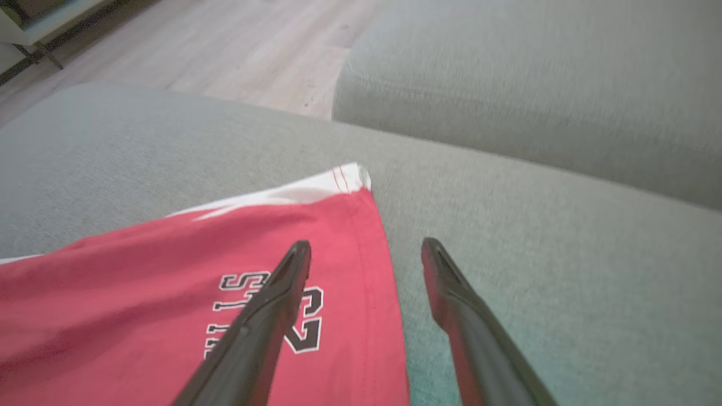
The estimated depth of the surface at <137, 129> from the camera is 0.324 m.
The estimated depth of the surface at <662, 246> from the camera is 0.174 m.
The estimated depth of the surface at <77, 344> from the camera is 0.149 m.
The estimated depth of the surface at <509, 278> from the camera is 0.168 m.
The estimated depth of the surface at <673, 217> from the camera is 0.187 m.
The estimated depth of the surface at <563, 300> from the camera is 0.157 m.
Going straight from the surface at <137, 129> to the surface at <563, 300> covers 0.448 m.
